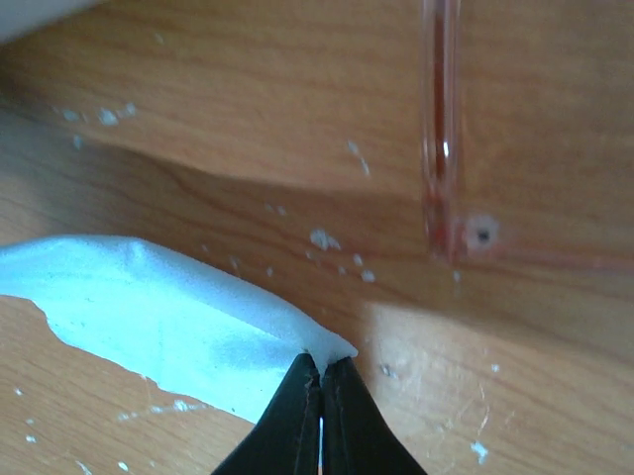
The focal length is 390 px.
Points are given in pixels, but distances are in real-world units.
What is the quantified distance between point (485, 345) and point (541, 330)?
0.01m

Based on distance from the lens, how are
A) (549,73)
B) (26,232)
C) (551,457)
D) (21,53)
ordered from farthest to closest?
1. (26,232)
2. (21,53)
3. (551,457)
4. (549,73)

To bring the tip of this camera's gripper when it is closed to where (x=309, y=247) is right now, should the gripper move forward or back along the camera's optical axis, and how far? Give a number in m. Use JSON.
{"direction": "forward", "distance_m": 0.020}

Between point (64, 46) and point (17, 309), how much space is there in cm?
11.3

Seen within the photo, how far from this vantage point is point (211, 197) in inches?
4.78

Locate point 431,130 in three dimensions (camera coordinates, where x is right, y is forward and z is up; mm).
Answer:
(29, 97, 26)

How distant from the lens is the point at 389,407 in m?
0.12

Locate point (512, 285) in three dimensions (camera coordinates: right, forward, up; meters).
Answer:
(0.051, 0.100, -0.013)

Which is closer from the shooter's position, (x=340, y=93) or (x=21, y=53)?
(x=340, y=93)

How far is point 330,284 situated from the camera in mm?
117

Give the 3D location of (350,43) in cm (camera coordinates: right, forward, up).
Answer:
(0.8, 9.7, 4.9)

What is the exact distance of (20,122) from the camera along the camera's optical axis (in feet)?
0.45

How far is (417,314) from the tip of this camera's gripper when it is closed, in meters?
0.03

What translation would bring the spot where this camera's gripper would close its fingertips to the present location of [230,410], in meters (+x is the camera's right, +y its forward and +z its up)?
(-0.032, 0.041, -0.029)

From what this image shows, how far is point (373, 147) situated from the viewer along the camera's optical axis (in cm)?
10.2

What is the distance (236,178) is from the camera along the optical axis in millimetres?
117

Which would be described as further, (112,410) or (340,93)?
(112,410)

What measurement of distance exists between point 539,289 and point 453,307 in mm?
22

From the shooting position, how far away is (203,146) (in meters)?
0.12

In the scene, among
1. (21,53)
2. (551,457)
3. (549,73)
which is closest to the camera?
(549,73)

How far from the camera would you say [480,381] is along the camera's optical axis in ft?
0.36

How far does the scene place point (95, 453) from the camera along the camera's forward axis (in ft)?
0.57

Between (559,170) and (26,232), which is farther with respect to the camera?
(26,232)

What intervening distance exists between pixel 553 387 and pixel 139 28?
15.6 centimetres

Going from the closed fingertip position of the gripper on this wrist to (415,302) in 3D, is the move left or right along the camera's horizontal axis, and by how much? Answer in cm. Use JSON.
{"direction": "right", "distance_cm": 2.6}

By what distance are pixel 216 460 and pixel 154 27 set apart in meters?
0.15

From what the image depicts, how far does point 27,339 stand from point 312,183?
0.15m
